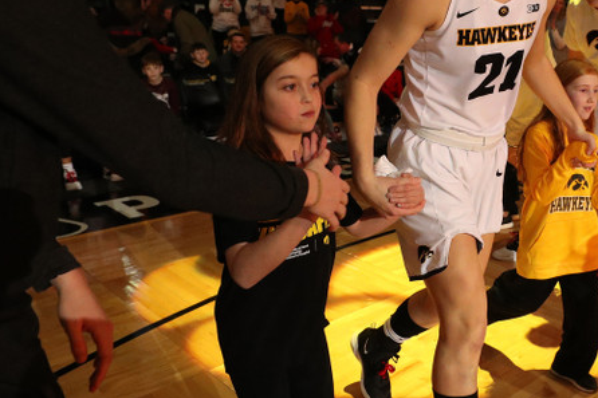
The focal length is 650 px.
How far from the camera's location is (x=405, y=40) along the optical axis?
1.96m

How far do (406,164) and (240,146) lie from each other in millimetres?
593

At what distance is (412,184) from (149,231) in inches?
152

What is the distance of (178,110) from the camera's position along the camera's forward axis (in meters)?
7.51

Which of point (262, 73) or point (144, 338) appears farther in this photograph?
point (144, 338)

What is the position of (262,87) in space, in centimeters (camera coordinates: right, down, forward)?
(-9, -31, 184)

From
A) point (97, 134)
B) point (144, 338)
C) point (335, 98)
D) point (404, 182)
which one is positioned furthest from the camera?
point (335, 98)

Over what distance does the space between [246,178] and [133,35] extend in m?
7.86

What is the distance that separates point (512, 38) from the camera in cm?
204

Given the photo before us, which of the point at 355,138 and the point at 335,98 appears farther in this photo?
the point at 335,98

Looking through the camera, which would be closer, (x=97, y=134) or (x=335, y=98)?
(x=97, y=134)

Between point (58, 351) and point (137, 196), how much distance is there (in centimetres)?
287

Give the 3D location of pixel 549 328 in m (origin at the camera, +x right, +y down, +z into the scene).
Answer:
(1.36, 0.71, 3.38)

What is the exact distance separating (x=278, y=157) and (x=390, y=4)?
599mm

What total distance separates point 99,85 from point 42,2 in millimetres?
116

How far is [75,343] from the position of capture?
1.41 m

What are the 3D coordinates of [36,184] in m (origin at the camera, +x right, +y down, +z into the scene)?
(-0.35, -0.02, 1.00)

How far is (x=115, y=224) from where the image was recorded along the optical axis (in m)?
5.48

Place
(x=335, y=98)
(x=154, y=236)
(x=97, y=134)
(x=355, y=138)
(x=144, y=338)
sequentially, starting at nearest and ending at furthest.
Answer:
(x=97, y=134), (x=355, y=138), (x=144, y=338), (x=154, y=236), (x=335, y=98)

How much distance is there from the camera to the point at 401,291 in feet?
12.9

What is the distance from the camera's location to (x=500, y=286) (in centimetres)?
278

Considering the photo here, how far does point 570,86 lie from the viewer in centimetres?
254

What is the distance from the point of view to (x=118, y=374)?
3.28 m
